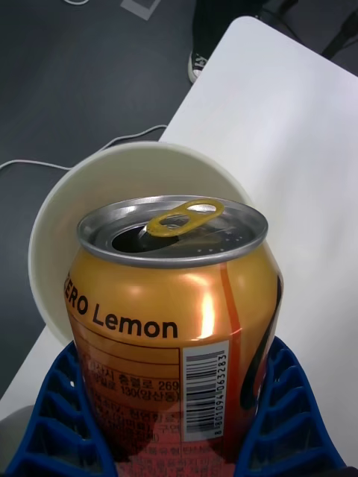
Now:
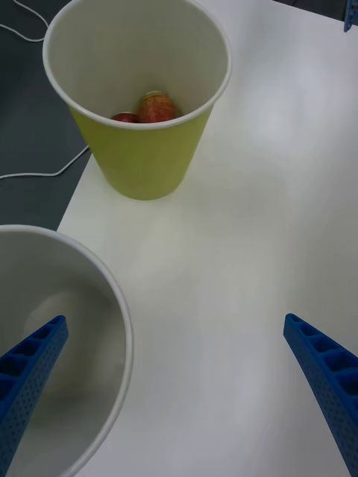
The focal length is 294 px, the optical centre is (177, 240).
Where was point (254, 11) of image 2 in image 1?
[320, 81]
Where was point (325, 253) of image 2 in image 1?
[321, 406]
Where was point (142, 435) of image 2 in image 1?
out of view
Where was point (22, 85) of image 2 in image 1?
[52, 57]
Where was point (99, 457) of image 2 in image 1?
out of view
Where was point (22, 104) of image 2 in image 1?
[48, 80]
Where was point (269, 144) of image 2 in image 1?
[294, 264]
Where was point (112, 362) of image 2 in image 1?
out of view
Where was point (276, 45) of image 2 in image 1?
[334, 133]
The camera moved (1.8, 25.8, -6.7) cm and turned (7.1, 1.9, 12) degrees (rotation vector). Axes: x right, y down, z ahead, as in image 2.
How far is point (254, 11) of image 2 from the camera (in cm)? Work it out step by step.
Same point in image 1: (320, 81)
Lens distortion: small
Without the rotation = (320, 81) rotated by (-7.1, -1.9, -12) degrees = (270, 104)
Disparity in y = 104 - 11 = 93 px
Pixels from centre = 104 - 240 = -136 px
Depth = (focal length * move down - pixels from centre * move ahead) / disparity = (294 * 25.8 - (-136) * (-6.7)) / 93 = (7585.2 - 911.2) / 93 = 6674 / 93 = 71.8 cm
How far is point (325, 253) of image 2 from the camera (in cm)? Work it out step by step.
Same point in image 1: (321, 406)
Lens distortion: small
Without the rotation = (321, 406) rotated by (-7.1, -1.9, -12) degrees = (356, 418)
Disparity in y = 418 - 253 = 165 px
Pixels from centre = 418 - 240 = 178 px
Depth = (focal length * move down - pixels from centre * move ahead) / disparity = (294 * 25.8 - 178 * (-6.7)) / 165 = (7585.2 - (-1192.6)) / 165 = 8777.8 / 165 = 53.2 cm
